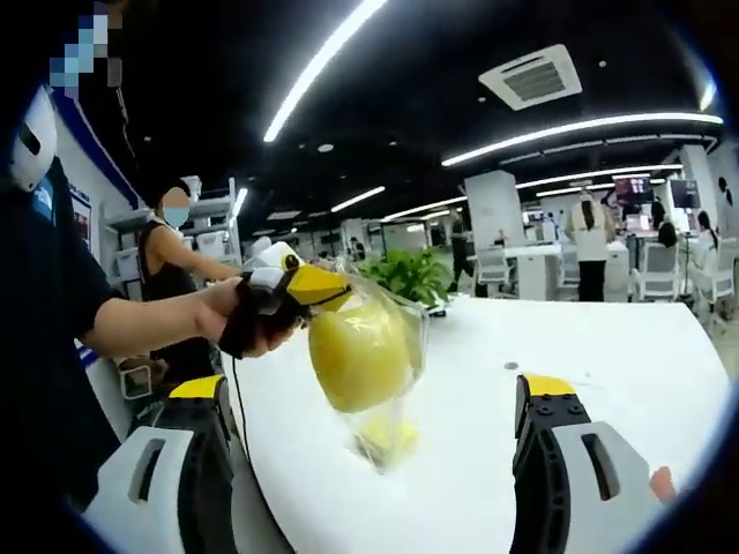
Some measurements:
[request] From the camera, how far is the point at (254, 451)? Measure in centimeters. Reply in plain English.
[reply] Relative to the camera, the point at (254, 451) sits at a depth of 33.8 cm.
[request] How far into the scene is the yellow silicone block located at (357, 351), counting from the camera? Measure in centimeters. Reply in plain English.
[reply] The z-distance from the camera to the yellow silicone block located at (357, 351) is 14.6 cm.
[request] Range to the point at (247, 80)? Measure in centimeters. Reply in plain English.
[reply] In this image, the depth of the point at (247, 80) is roughly 154.2 cm.
